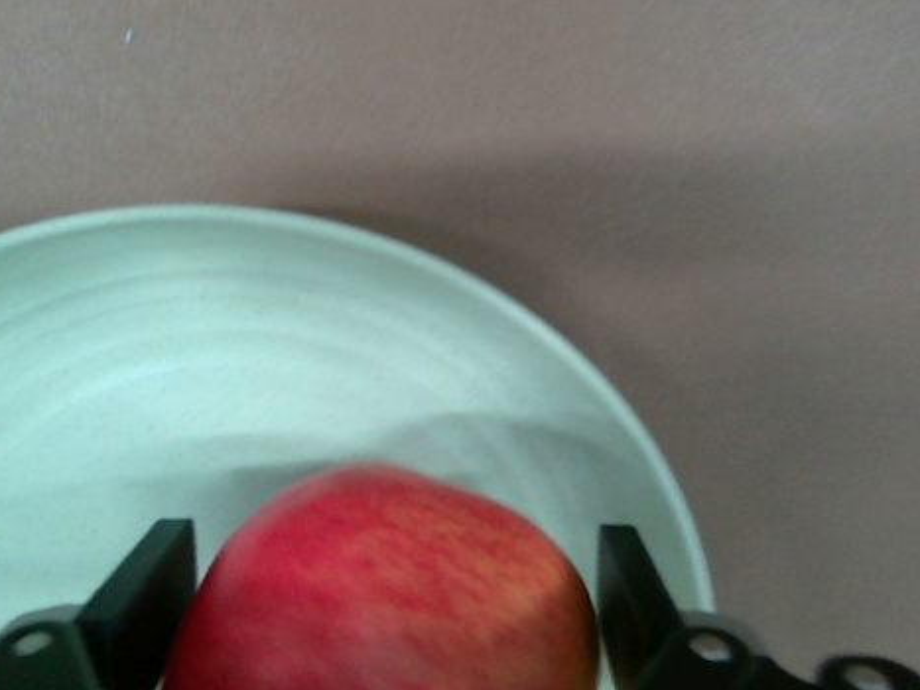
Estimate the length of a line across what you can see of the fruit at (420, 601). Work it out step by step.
True size ≈ 6.6 cm
Endpoints: (194, 601), (588, 601)
Size in pixels = 588 - 194 = 394 px
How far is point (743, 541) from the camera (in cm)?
20.1
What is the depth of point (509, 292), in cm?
18.4
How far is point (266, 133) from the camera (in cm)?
17.3
